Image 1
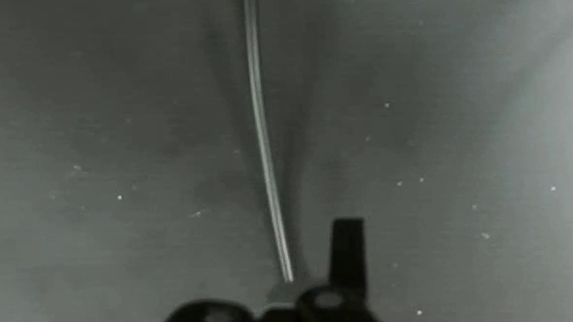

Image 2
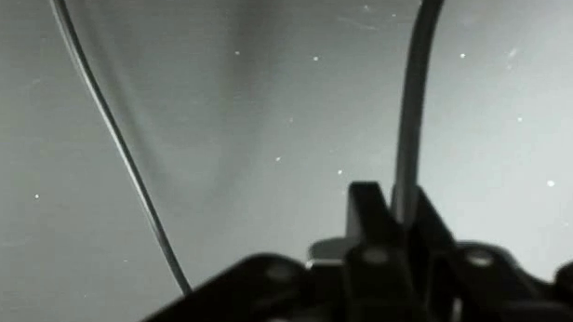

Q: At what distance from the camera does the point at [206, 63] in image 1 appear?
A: ~0.250 m
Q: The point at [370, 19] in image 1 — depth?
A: ~0.238 m
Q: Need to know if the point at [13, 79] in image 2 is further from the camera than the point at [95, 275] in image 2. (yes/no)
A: no
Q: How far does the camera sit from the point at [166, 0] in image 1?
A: ~0.246 m
